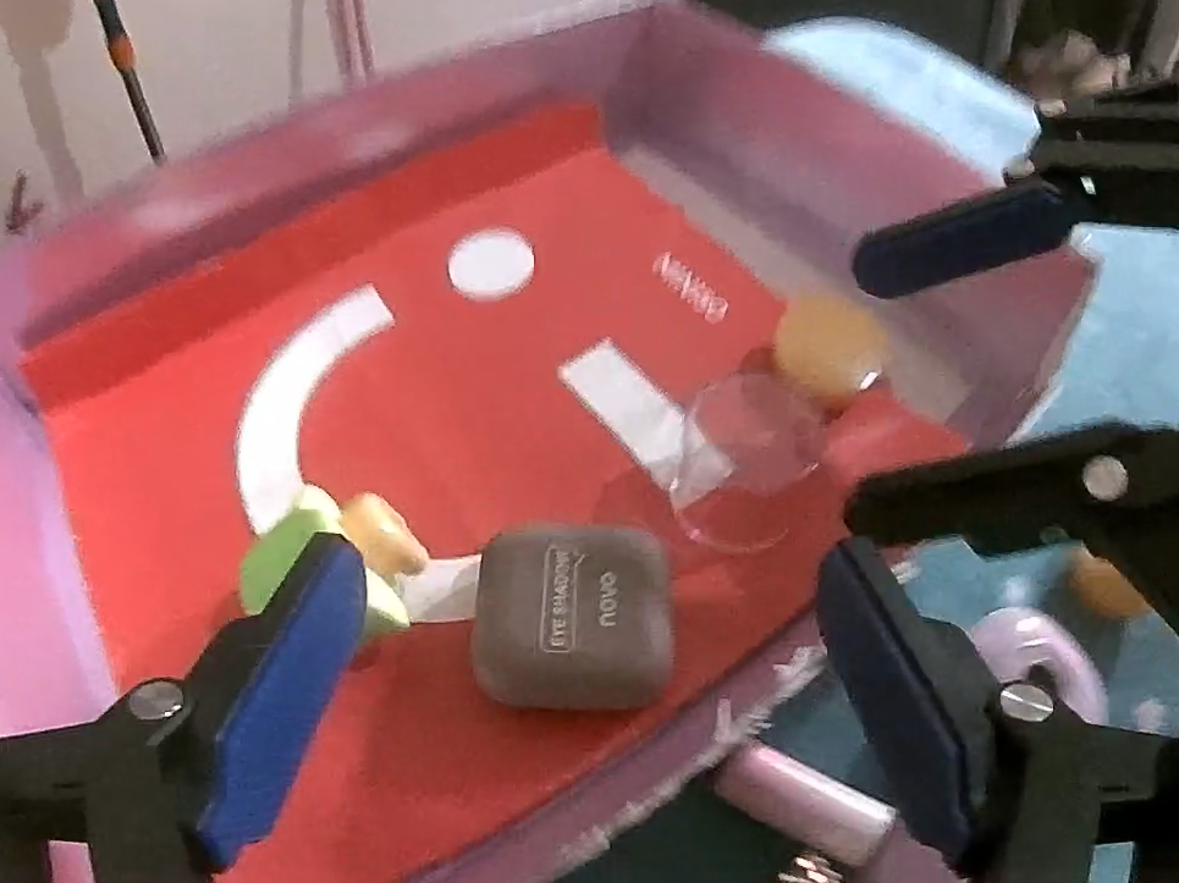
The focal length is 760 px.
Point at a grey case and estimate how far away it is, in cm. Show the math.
Position in the image: (572, 619)
Opposite edges: (474, 619), (672, 619)
Apparent size = 672 - 474 = 198 px
Physical size ≈ 4.8 cm
Depth = focal length × physical size / apparent size = 760 × 4.8 / 198 = 18.4 cm
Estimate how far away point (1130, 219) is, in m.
0.138
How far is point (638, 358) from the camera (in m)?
0.254
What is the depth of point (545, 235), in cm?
29.2
